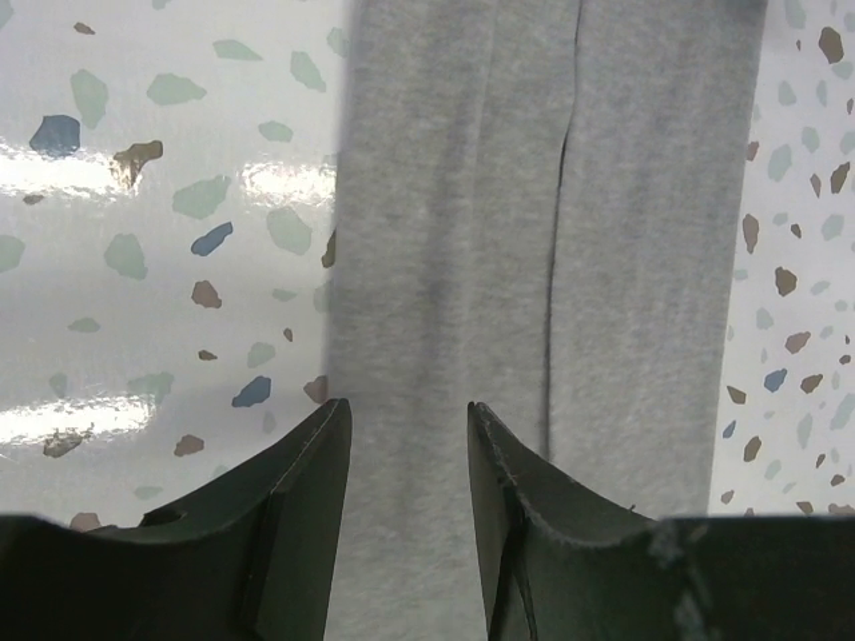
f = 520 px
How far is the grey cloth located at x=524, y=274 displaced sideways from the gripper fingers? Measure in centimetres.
4.8 centimetres to the right
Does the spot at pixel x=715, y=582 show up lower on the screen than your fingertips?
yes
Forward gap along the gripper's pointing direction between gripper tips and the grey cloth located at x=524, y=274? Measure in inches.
~3.5 inches
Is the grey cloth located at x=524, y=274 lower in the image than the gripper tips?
no
